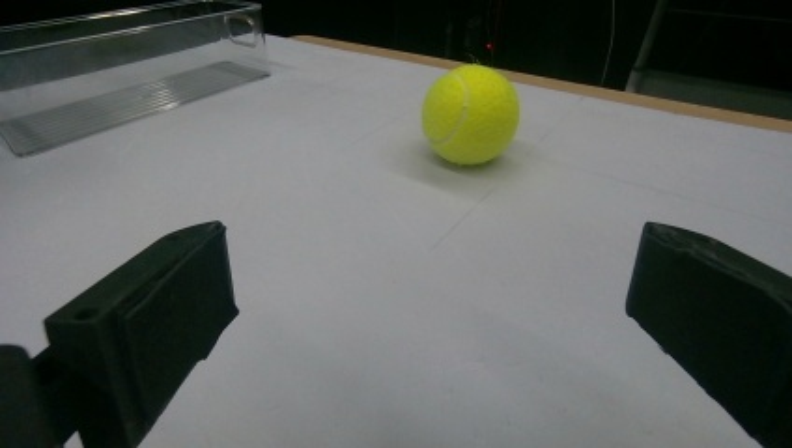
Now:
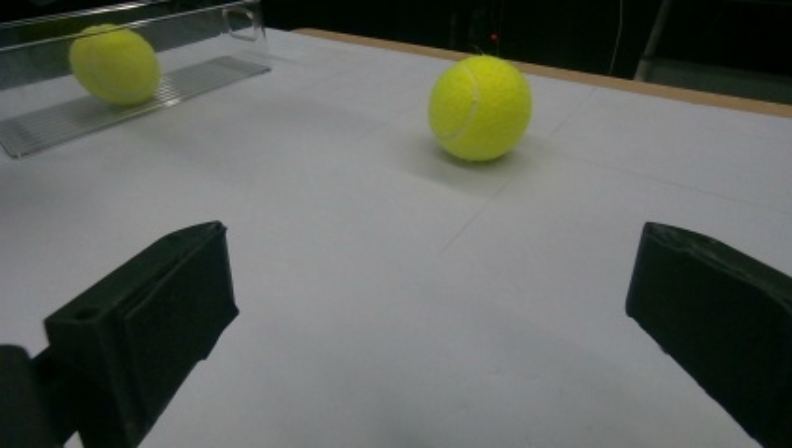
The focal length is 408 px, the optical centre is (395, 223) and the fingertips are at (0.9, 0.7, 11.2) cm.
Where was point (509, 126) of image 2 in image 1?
[497, 131]
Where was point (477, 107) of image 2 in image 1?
[467, 112]
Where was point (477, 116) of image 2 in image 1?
[467, 121]
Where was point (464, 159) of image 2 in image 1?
[455, 163]
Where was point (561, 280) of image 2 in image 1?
[548, 280]
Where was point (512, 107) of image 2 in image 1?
[501, 113]
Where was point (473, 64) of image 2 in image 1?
[464, 72]
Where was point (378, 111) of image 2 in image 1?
[373, 115]
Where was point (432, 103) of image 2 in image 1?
[425, 108]
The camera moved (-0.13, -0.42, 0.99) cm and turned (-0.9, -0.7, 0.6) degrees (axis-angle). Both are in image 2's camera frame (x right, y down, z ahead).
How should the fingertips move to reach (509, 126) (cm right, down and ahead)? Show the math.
Match in image 1: (497, 131)
Lens distortion: small
Corrected for the turn = (497, 131) rotated by (0.9, 0.7, -0.6) degrees = (502, 123)
Disparity in x = 502 - 509 = -7 px, too small to triangulate
Depth ≈ 24.3 cm
Right of the camera = (x - centre x) · depth / focal length = (509 - 395) · 24.3 / 408 = 6.8 cm
Down from the camera = (y - centre y) · depth / focal length = (126 - 223) · 24.3 / 408 = -5.8 cm
From the fingertips = (right, down, depth) - fingertips = (6.8, -5.8, 24.3) - (0.9, 0.7, 11.2) = (5.9, -6.5, 13.1) cm
If I closed now, would that point be between the fingertips? no
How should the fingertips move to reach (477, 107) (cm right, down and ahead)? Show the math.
Match in image 1: (467, 112)
Lens distortion: small
Corrected for the turn = (467, 112) rotated by (0.9, 0.7, -0.6) degrees = (471, 104)
Disparity in x = 471 - 477 = -6 px, too small to triangulate
Depth ≈ 23.6 cm
Right of the camera = (x - centre x) · depth / focal length = (477 - 395) · 23.6 / 408 = 4.7 cm
Down from the camera = (y - centre y) · depth / focal length = (107 - 223) · 23.6 / 408 = -6.7 cm
From the fingertips = (right, down, depth) - fingertips = (4.7, -6.7, 23.6) - (0.9, 0.7, 11.2) = (3.8, -7.4, 12.4) cm
If I closed now, would that point be between the fingertips? no
